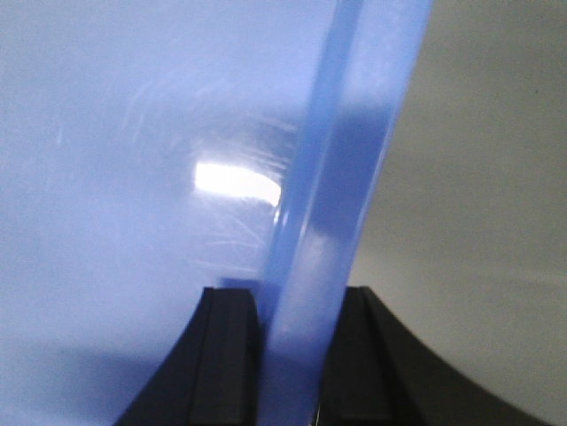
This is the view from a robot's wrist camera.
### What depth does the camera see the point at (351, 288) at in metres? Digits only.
0.105

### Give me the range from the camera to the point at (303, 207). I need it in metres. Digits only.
0.116

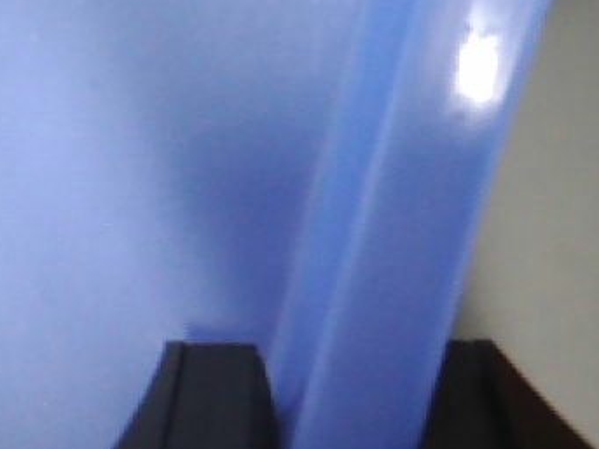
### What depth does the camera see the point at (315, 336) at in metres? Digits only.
0.111

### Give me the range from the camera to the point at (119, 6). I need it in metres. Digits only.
0.129

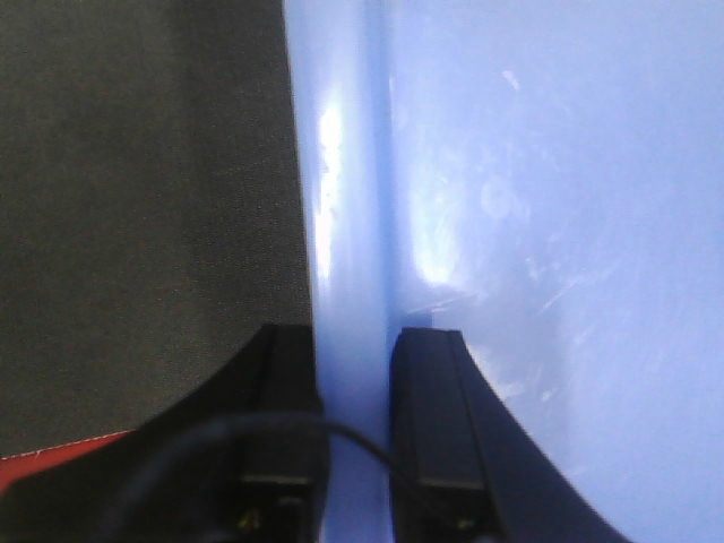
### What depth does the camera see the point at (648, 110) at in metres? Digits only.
0.143

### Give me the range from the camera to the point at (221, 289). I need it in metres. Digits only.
0.298

